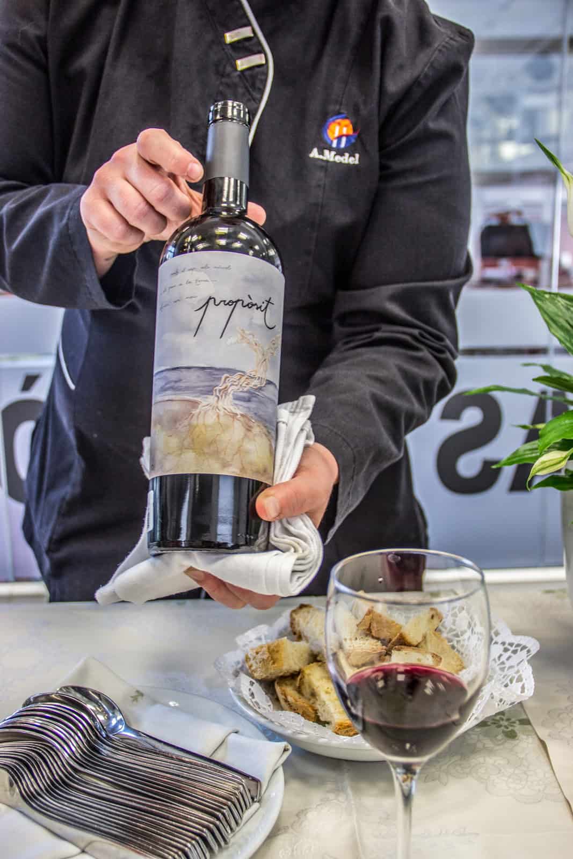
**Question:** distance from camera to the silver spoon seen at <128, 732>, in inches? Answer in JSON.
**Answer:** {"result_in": 30.5}

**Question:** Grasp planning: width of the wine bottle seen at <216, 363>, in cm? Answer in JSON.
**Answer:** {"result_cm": 8.0}

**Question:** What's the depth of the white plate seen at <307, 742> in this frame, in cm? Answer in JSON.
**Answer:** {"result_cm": 77.3}

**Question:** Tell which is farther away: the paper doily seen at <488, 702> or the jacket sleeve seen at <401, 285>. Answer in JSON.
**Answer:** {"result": "jacket sleeve"}

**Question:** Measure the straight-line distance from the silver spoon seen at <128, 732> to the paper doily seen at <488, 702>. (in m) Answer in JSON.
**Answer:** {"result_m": 0.249}

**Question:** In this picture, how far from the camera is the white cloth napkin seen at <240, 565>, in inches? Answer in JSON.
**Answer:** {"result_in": 30.3}

